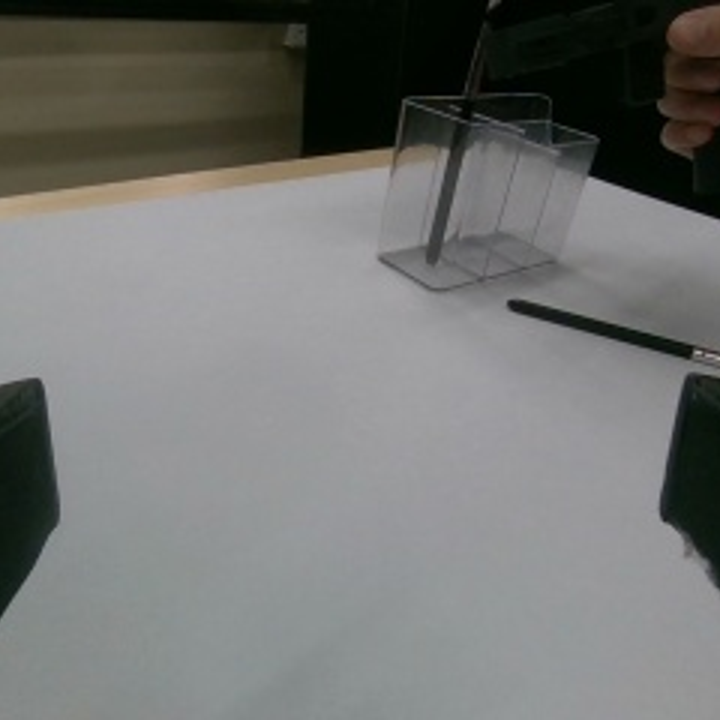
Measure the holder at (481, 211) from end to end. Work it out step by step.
True size ≈ 12.8 cm
Endpoints: (471, 284), (504, 95)
Apparent size = sqrt((504 - 471)^2 + (284 - 95)^2) = 192 px
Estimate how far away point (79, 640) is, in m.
0.182
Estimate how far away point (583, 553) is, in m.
0.230
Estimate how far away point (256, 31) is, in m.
1.673
